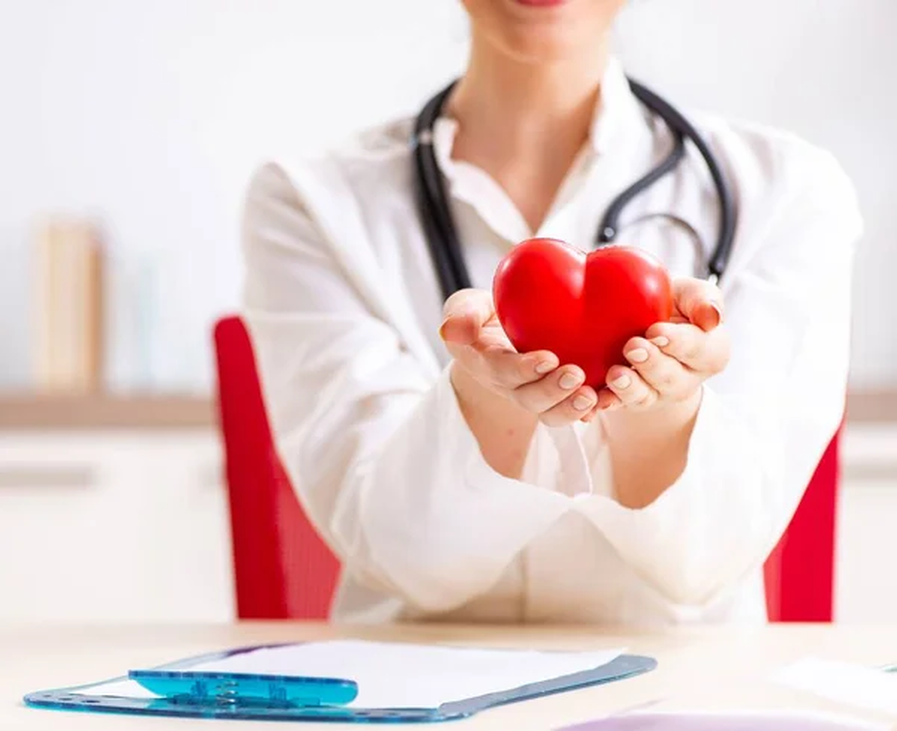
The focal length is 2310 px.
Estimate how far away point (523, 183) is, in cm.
166.3
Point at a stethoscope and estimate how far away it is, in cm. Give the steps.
Pixel: (612, 217)
Opposite edges: (417, 199), (725, 181)
Span in the image = sqrt((725 - 417)**2 + (199 - 181)**2) = 309 px
Physical span ~ 21.7 cm
Distance from the camera = focal length * physical span / span in the image = 2310 * 21.7 / 309 = 162.2 cm
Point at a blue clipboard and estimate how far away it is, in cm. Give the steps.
Pixel: (293, 694)
Opposite edges: (24, 698), (652, 667)
Span in the image = sqrt((652 - 24)**2 + (698 - 667)**2) = 629 px
Physical span ~ 29.9 cm
Distance from the camera = focal length * physical span / span in the image = 2310 * 29.9 / 629 = 109.8 cm
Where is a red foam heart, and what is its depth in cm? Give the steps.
Pixel: (580, 301)
Opposite edges: (494, 296), (672, 305)
Span in the image = sqrt((672 - 494)**2 + (305 - 296)**2) = 178 px
Physical span ~ 9.6 cm
Distance from the camera = focal length * physical span / span in the image = 2310 * 9.6 / 178 = 124.6 cm
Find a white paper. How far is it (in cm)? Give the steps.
Pixel: (399, 671)
Opposite edges: (85, 689), (619, 654)
Span in the image = sqrt((619 - 85)**2 + (689 - 654)**2) = 535 px
Physical span ~ 27.7 cm
Distance from the camera = focal length * physical span / span in the image = 2310 * 27.7 / 535 = 119.6 cm
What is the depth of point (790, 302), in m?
1.55
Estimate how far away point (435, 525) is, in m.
1.43
